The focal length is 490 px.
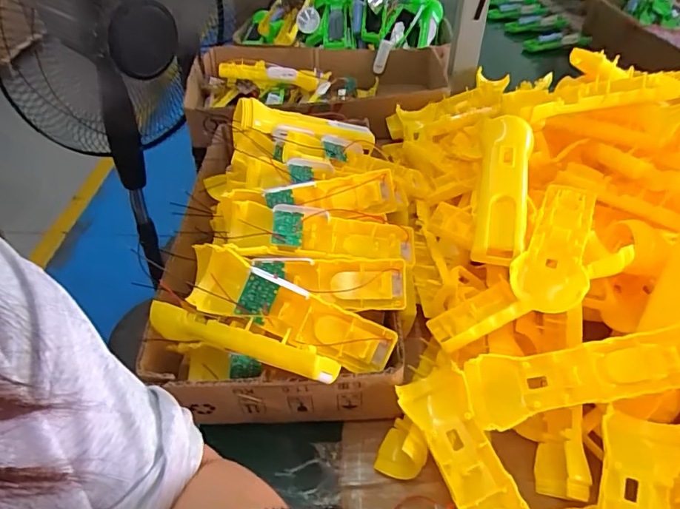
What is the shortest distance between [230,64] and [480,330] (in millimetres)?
620

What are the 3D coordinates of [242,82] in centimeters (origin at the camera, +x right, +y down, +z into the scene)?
(-16.3, -28.8, 81.8)

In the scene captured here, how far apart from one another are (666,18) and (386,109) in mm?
860

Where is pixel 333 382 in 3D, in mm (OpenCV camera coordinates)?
(-5, 94, 358)

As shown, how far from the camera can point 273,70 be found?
80.6cm

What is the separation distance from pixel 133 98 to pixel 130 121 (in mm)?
57

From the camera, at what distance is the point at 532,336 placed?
0.41m

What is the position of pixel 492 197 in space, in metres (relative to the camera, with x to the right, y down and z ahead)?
(0.130, -0.048, 0.416)

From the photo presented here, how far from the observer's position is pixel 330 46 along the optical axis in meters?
0.92

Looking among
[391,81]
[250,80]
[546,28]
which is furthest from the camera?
[546,28]

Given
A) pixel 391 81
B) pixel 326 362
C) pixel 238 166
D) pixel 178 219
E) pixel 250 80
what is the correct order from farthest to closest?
pixel 178 219
pixel 391 81
pixel 250 80
pixel 238 166
pixel 326 362

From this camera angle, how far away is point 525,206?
41.3 cm

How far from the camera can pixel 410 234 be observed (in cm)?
44.2

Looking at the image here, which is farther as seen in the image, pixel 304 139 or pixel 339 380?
pixel 304 139

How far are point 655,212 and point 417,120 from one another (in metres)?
0.37

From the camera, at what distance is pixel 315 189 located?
1.460 ft

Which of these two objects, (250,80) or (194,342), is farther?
(250,80)

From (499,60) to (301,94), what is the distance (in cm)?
62.9

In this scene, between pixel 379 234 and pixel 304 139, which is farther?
pixel 304 139

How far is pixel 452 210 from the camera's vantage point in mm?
495

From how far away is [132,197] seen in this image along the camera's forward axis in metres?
1.06

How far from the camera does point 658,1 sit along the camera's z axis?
3.659 feet

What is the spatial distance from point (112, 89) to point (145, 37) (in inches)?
7.11
